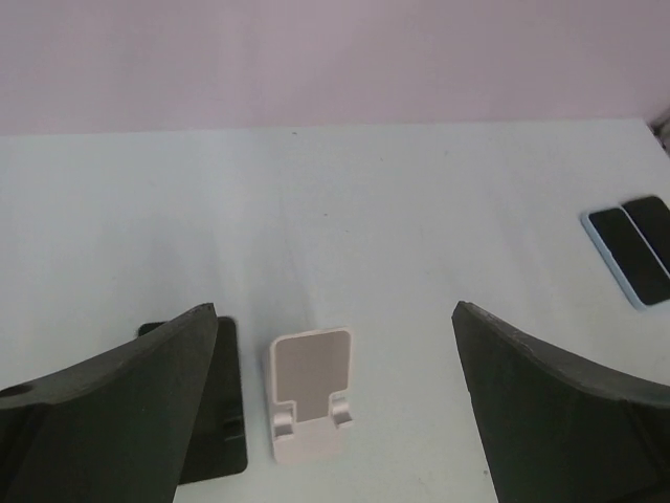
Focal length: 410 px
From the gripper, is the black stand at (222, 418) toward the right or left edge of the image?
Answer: Left.
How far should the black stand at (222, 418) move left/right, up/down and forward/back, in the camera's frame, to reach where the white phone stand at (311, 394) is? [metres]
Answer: Right: 0.068m, up: 0.012m, forward: 0.020m.
